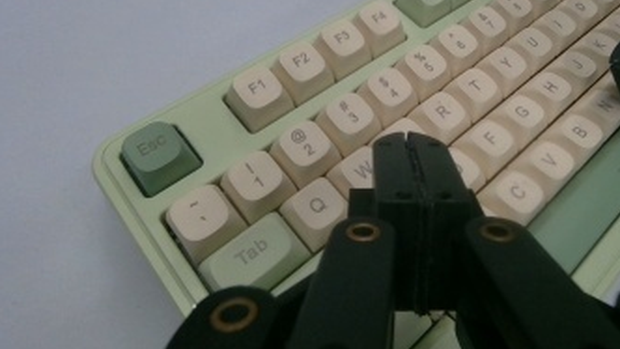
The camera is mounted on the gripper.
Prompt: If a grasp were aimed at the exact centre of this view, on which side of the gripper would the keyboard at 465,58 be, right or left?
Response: right

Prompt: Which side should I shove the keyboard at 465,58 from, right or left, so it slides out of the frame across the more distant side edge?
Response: right

